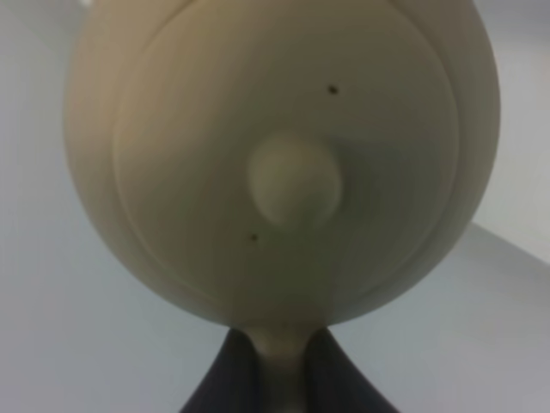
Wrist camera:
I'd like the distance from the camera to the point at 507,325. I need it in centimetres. 27.3
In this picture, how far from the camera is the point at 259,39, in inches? 3.3
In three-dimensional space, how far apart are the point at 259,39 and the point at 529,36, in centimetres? 13.6
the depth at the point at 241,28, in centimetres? 8.4
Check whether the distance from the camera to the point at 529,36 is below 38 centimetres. yes
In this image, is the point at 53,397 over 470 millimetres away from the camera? no
